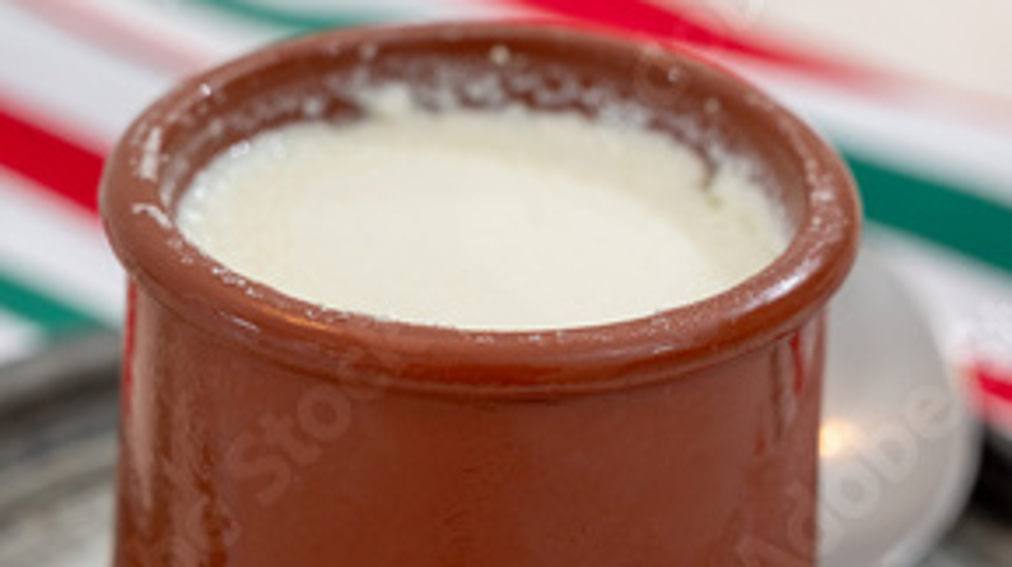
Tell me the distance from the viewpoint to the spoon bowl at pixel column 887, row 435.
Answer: Looks like 45.0 centimeters.
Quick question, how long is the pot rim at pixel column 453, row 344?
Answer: 7.0 centimeters, roughly.
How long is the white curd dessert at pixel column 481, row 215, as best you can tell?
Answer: Roughly 6.2 centimeters.
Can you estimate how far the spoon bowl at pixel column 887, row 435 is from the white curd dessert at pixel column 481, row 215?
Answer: They're about 8.0 centimeters apart.
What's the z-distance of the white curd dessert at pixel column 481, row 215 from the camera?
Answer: Roughly 39.1 centimeters.
